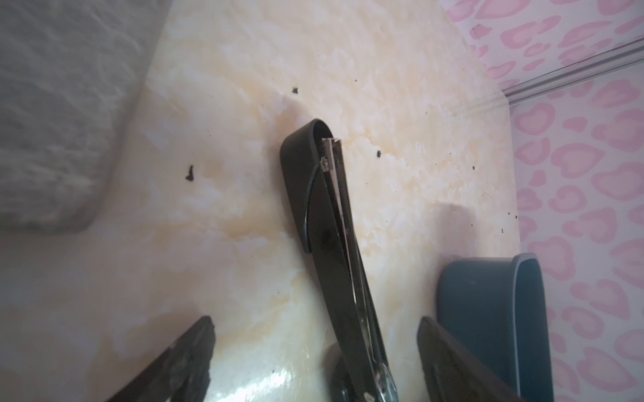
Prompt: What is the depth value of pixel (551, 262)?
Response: 0.519 m

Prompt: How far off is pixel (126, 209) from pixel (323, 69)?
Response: 0.143 m

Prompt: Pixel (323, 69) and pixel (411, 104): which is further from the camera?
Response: pixel (411, 104)

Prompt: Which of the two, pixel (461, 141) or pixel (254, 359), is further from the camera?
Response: pixel (461, 141)

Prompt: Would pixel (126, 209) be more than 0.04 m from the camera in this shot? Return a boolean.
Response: true

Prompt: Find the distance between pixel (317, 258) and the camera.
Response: 0.125 m

